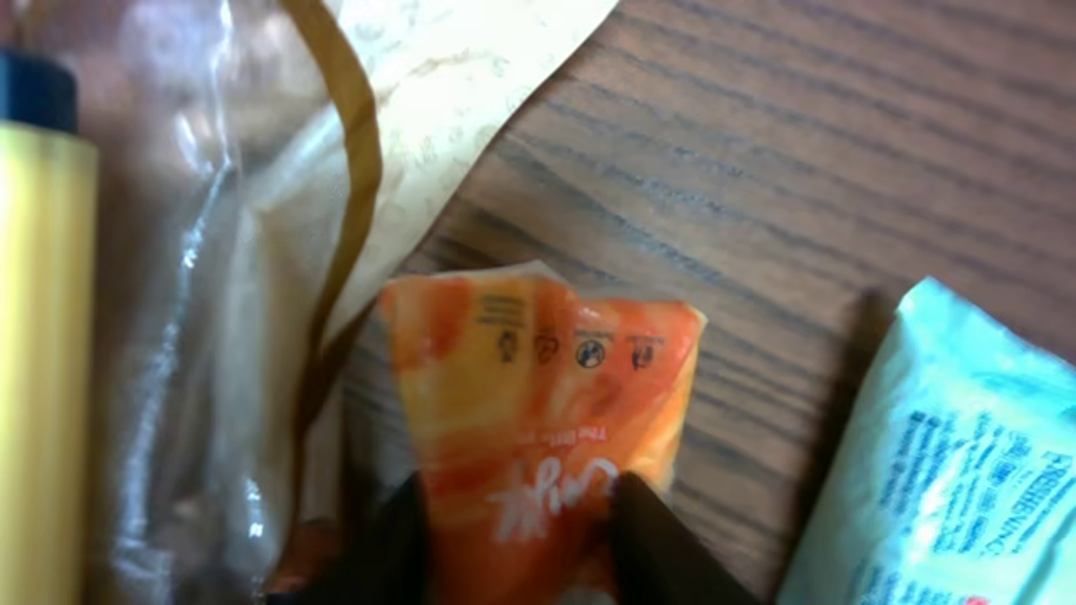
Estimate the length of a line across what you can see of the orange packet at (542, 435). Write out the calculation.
Real span ≈ 4.5 cm
Endpoints: (412, 439), (680, 432)
Apparent span = √((680 - 412)² + (439 - 432)²) = 268 px
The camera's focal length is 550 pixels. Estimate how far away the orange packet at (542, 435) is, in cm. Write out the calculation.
Depth = focal length · real span / apparent span = 550 · 4.5 / 268 = 9.2 cm
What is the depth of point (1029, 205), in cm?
11.1
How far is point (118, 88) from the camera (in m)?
0.07
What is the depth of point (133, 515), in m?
0.07
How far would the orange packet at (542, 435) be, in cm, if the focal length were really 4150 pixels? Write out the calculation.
Depth = focal length · real span / apparent span = 4150 · 4.5 / 268 = 69.7 cm
